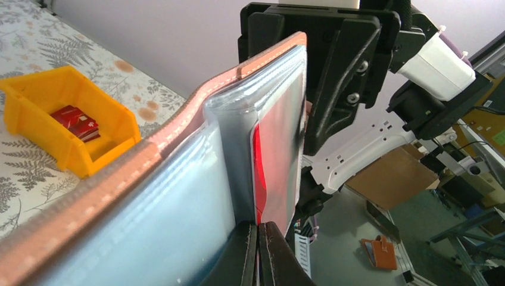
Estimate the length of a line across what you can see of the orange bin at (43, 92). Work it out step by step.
True size ≈ 13.6 cm
Edges: (42, 148), (91, 81)
Apparent size = √((91 - 42)² + (148 - 81)²) = 83 px
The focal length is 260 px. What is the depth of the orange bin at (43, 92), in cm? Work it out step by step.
Distance = focal length · true size / apparent size = 260 · 13.6 / 83 = 42.6 cm
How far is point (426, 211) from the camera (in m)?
3.78
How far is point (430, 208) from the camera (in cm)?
401.6
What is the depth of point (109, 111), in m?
0.46
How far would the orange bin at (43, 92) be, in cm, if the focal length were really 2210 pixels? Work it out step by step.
Distance = focal length · true size / apparent size = 2210 · 13.6 / 83 = 362.1 cm
